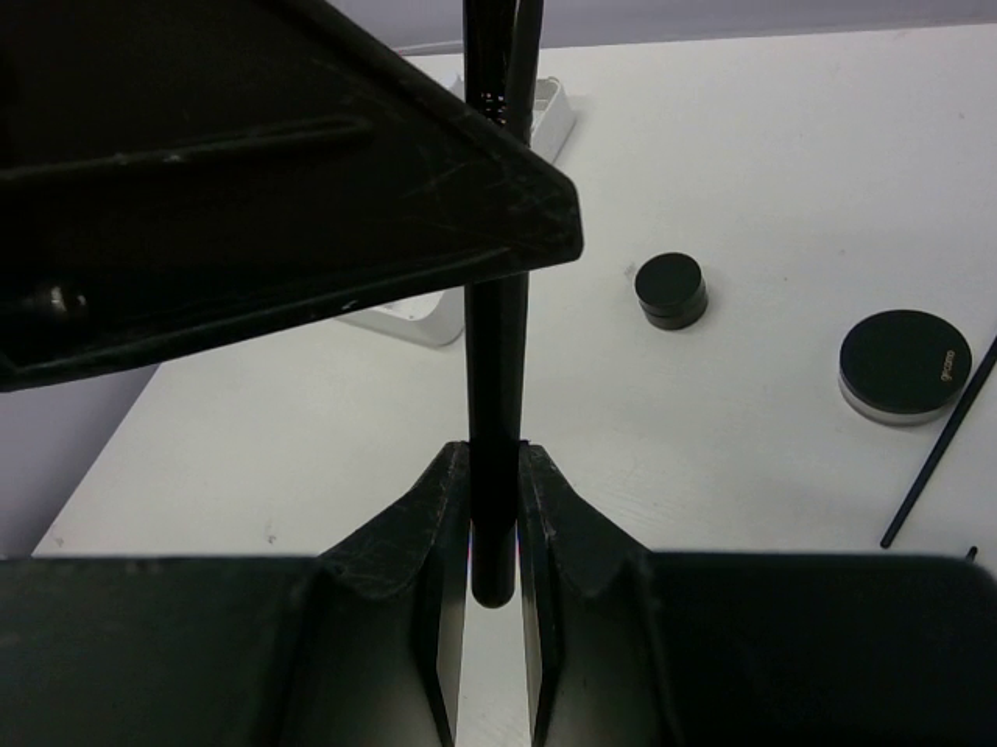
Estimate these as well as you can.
[INFO] camera range to the small black jar at column 670, row 291: 40.9cm
[INFO] the small black jar at column 670, row 291 aperture needed: 4.3cm
[INFO] lens-to-wider black jar at column 904, row 366 distance: 33.1cm
